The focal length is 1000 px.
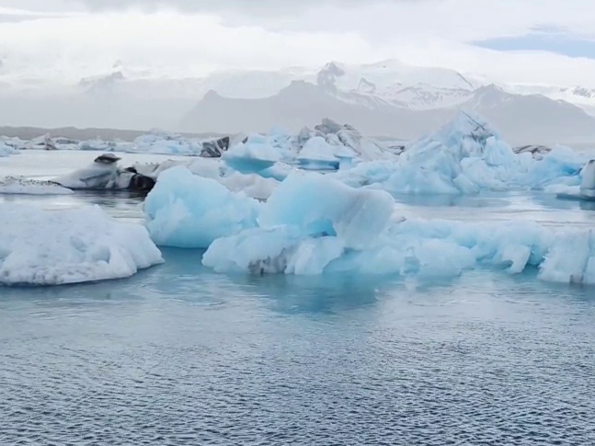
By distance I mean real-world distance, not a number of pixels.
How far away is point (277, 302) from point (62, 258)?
2965mm

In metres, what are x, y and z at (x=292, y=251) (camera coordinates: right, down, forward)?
(-0.06, 0.39, 13.73)

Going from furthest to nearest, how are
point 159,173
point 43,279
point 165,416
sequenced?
point 159,173, point 43,279, point 165,416

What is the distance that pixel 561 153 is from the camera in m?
36.4

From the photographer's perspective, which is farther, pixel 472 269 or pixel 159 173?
pixel 159 173

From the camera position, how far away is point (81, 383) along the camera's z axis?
7.69m

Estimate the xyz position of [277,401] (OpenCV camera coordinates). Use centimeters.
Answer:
(-14, 127, 718)

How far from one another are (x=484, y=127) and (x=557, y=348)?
29440 mm

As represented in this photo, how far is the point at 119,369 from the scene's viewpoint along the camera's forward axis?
26.8 feet

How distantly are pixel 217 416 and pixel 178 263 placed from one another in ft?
26.2

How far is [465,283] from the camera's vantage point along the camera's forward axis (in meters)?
12.9

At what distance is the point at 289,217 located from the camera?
1420cm

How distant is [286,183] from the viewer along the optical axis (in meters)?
14.2

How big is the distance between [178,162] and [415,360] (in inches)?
1082

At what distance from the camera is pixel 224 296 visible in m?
11.7

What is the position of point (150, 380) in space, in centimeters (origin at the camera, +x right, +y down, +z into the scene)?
(-112, 121, 782)

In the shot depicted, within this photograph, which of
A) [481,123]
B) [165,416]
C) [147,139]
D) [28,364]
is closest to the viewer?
[165,416]

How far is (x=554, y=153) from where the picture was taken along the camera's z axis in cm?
3611

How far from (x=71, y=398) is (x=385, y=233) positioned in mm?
7912

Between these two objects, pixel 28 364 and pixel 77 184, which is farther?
pixel 77 184

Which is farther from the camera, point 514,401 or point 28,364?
point 28,364

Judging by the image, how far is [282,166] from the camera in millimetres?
34231

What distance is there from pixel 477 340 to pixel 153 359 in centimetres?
294
